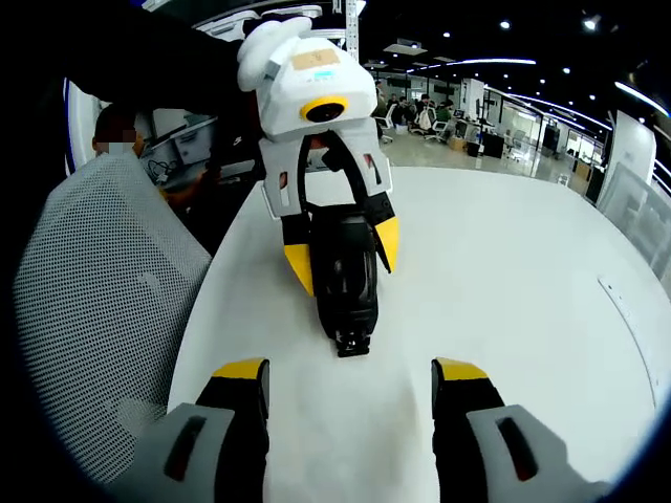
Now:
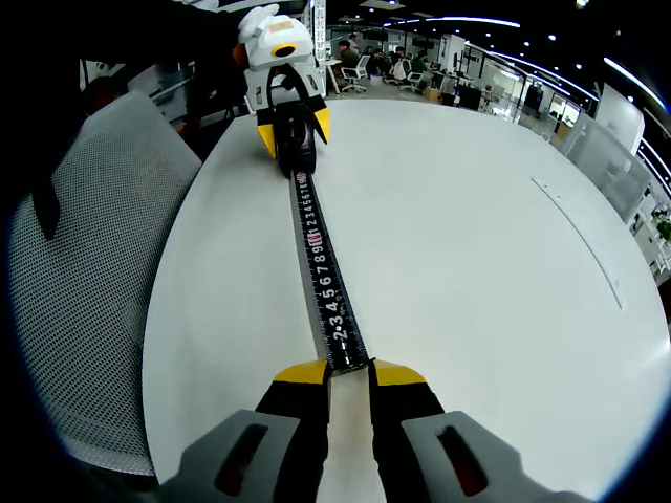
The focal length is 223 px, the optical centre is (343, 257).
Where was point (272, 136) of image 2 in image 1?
[307, 269]
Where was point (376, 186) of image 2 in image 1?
[459, 353]
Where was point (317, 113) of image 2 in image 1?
[379, 227]
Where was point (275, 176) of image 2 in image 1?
[313, 323]
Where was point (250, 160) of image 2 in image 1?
[273, 275]
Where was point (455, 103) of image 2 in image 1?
[480, 152]
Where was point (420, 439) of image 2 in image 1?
on the gripper
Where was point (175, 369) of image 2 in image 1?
out of view
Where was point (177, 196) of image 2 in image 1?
[178, 310]
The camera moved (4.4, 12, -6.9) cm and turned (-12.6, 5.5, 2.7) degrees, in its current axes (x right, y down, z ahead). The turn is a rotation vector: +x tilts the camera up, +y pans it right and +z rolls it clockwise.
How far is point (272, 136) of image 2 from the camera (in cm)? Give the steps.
Match in image 1: (307, 269)
Lens distortion: too large to triangulate
Estimated depth ~ 23.6 cm
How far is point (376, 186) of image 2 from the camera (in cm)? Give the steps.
Match in image 1: (459, 353)
Lens distortion: too large to triangulate
Estimated depth ~ 24.3 cm
